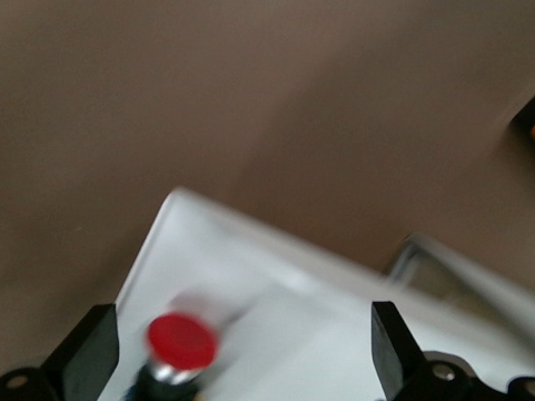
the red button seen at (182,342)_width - 1 in
